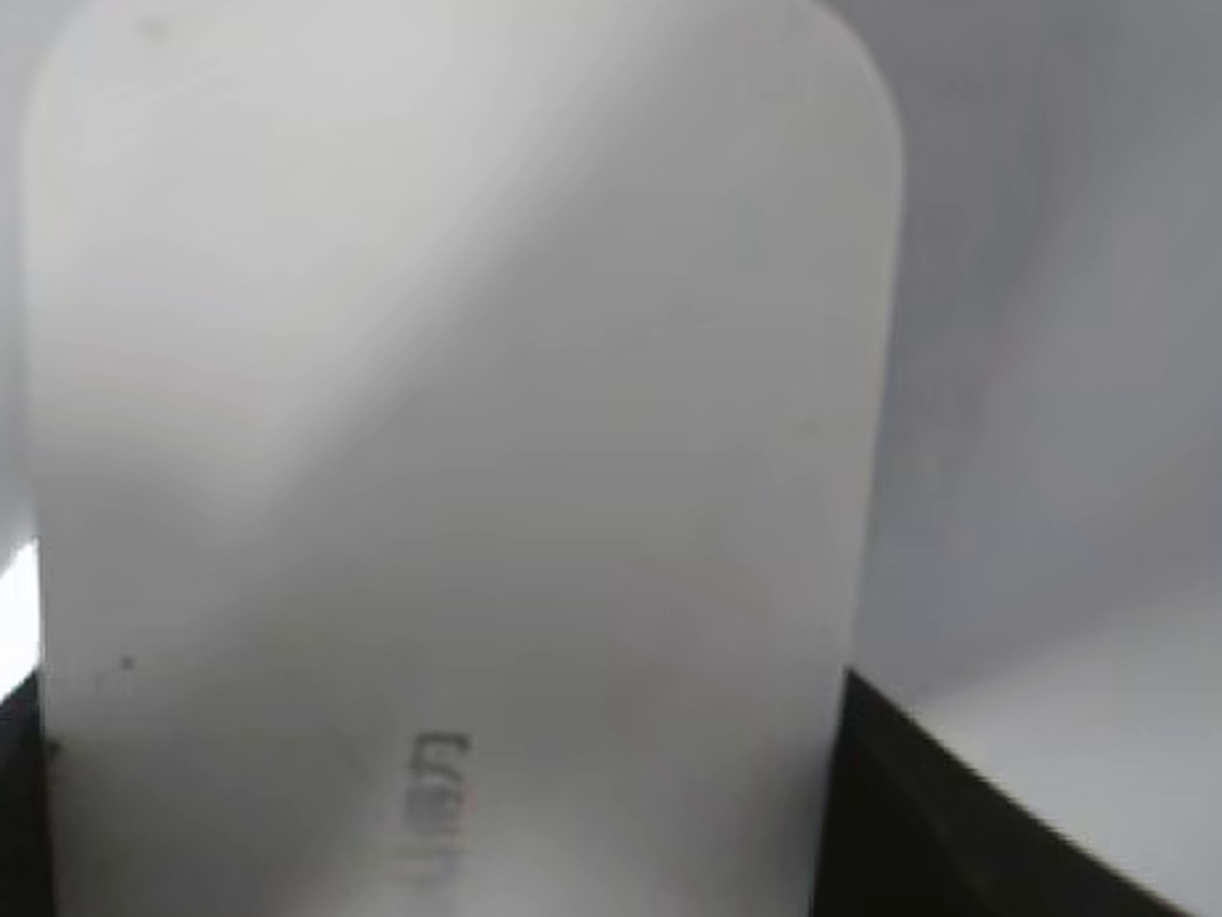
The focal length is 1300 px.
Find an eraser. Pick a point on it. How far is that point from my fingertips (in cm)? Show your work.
Where the fingertips would meet: at (428, 738), depth ≈ 12.1 cm
Eraser: at (436, 486), depth ≈ 10.1 cm
Ahead = object depth − fingertip depth = 10.1 − 12.1 = -2.0 cm
Right of the fingertips ≈ 0.1 cm
Down from the fingertips ≈ -2.4 cm
Straight-line distance = √(ahead² + right² + down²) = √((-2.0)² + 0.1² + (-2.4)²) = 3.1 cm
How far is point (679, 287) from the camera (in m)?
0.096
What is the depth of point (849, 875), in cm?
9.7
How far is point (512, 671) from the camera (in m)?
0.105
